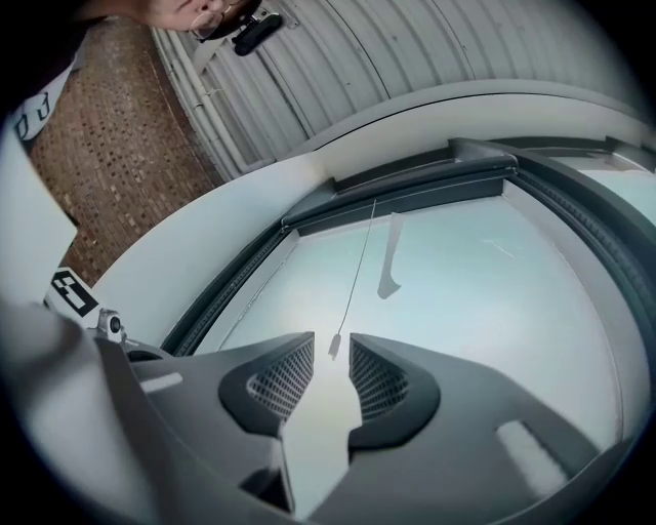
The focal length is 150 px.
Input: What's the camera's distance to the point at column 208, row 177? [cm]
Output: ~124.3 cm
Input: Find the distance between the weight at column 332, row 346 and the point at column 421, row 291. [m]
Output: ~0.168 m
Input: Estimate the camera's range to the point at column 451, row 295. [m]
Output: ~0.196 m
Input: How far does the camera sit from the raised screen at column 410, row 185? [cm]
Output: ~36.3 cm
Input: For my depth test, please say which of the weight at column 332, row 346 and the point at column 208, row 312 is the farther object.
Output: the point at column 208, row 312
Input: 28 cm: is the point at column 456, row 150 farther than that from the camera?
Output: yes
